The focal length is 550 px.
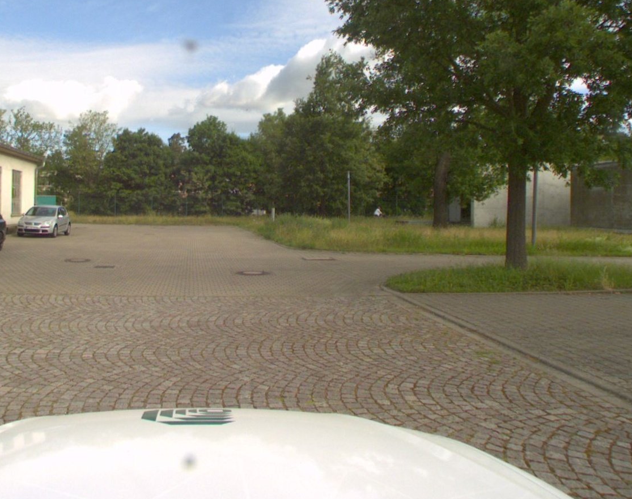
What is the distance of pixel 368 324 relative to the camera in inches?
291

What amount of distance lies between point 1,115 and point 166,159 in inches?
725

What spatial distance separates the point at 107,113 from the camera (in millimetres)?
55365

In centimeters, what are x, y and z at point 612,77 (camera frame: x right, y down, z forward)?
(456, -279, 1014)

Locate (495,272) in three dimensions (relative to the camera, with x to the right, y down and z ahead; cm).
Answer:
(298, 36, 1098)

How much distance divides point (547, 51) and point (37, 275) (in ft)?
33.8

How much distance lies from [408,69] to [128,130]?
1994 inches

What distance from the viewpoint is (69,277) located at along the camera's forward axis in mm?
11023

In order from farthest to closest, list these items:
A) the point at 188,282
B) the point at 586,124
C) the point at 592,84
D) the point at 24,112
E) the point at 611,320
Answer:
1. the point at 24,112
2. the point at 586,124
3. the point at 592,84
4. the point at 188,282
5. the point at 611,320

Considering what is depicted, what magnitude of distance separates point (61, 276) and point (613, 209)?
3233 cm

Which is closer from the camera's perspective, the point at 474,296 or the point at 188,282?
the point at 474,296

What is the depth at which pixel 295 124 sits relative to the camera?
44534 mm

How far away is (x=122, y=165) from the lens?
55.8m

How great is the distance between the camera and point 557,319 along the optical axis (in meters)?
8.10

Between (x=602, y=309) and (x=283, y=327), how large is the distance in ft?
15.4

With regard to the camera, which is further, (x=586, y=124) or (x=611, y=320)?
(x=586, y=124)

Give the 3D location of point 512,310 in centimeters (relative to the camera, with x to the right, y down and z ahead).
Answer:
(253, 79, 861)

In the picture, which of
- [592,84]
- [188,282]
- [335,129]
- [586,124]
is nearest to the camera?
[188,282]

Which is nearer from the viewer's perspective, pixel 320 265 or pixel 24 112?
pixel 320 265

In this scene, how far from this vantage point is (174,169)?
194ft

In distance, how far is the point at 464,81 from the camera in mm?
11683

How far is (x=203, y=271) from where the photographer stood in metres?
12.9

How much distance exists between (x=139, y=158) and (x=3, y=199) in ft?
108
